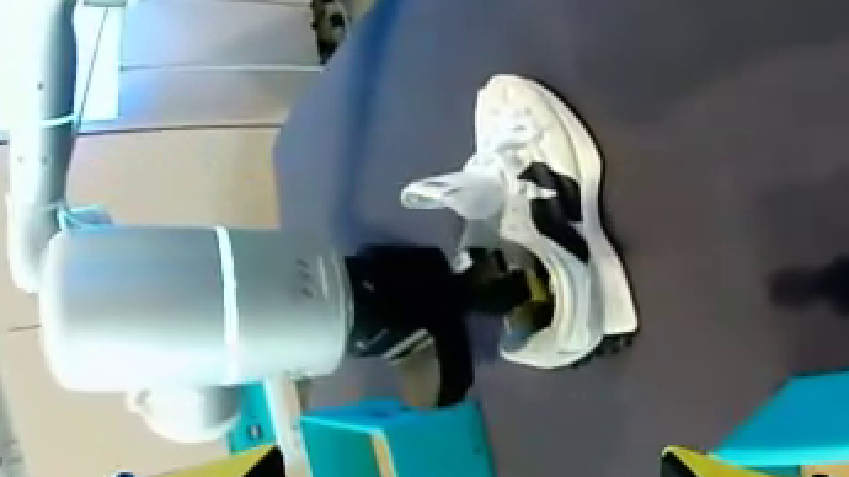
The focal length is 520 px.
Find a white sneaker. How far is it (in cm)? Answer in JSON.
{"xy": [530, 188], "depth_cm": 43.8}
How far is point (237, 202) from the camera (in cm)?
222.1
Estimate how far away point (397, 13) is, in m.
0.724
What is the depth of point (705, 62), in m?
0.372
